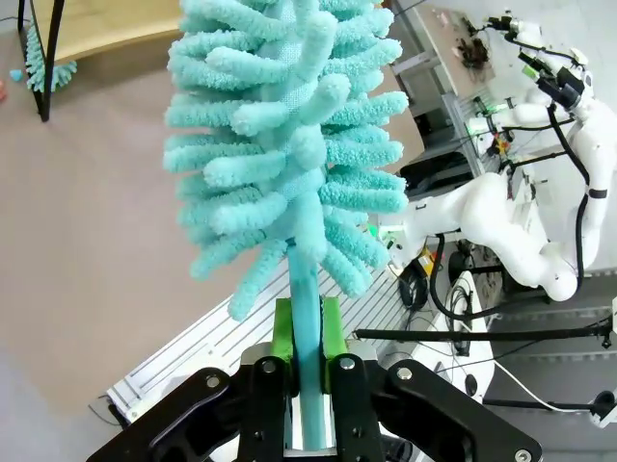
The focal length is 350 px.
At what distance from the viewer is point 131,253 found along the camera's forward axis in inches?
18.96

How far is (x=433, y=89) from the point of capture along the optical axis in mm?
3245

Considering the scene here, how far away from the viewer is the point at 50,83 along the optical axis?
31.8 centimetres

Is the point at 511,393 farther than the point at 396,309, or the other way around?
the point at 511,393

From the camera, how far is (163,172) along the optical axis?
0.530 meters

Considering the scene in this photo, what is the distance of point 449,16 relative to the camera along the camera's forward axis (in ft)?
6.390

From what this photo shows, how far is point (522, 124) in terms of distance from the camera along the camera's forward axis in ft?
5.319

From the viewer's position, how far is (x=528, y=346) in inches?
108.75

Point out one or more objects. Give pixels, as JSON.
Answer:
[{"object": "fluffy teal microfibre duster", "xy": [288, 144]}]

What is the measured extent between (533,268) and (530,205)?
1496 millimetres

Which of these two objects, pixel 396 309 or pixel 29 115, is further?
pixel 396 309

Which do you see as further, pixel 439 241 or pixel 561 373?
pixel 561 373

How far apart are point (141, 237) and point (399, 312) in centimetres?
87.4

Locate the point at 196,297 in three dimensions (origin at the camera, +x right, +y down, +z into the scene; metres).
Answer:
(-0.185, 0.100, 0.543)

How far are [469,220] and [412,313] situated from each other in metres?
0.439

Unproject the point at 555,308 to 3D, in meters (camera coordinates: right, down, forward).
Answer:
(2.576, 0.760, 2.985)

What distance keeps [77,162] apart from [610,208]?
4.171 metres

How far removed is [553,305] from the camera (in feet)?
9.914
